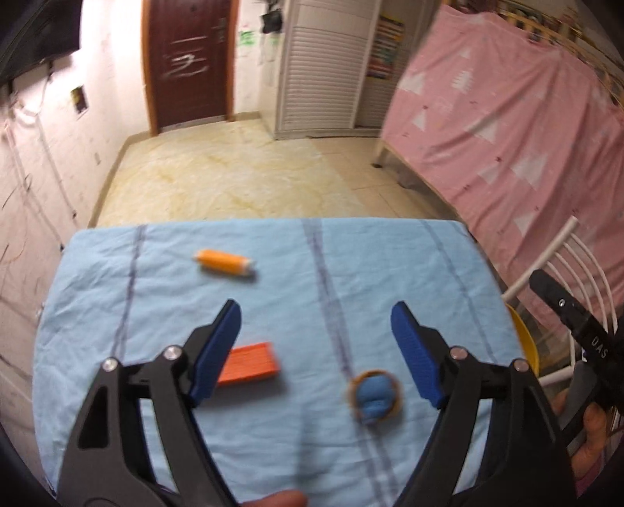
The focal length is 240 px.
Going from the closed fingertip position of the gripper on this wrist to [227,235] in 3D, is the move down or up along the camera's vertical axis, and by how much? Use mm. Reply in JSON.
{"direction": "up", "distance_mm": 47}

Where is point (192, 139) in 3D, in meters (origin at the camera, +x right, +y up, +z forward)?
(-1.119, 0.974, 1.835)

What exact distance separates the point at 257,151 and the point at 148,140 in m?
1.222

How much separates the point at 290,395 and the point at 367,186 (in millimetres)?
1672

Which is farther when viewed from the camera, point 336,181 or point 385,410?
point 336,181

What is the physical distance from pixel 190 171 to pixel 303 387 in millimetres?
1761

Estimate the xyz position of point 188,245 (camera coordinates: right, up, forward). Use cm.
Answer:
(-13.6, 0.1, 23.1)

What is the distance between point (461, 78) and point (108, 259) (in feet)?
5.667

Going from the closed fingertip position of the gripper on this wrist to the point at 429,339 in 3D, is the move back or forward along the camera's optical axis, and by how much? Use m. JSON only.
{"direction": "back", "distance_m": 0.050}

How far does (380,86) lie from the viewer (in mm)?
1905

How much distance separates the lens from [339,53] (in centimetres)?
149.0

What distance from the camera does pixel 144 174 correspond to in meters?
1.459

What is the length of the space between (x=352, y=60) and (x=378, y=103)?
1.979ft

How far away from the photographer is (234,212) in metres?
1.327

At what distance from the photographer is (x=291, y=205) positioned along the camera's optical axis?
4.687 ft

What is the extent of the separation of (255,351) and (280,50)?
1978 millimetres

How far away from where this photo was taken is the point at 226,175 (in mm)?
1545

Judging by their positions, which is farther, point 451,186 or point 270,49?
point 270,49

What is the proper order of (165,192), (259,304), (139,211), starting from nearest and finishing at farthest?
(259,304) < (139,211) < (165,192)

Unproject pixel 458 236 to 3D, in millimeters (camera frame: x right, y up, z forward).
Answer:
(210, 15, 309)

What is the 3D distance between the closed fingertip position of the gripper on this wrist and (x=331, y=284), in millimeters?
102

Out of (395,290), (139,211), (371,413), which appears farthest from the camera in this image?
(139,211)

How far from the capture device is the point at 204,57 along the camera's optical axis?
1.539 m

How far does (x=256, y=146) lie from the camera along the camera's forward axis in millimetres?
1847

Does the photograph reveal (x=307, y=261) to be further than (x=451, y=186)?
No

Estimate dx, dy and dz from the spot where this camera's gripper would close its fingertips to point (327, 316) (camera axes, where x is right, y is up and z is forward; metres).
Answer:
(0.011, -0.028, 0.078)

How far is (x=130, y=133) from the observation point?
1.689m
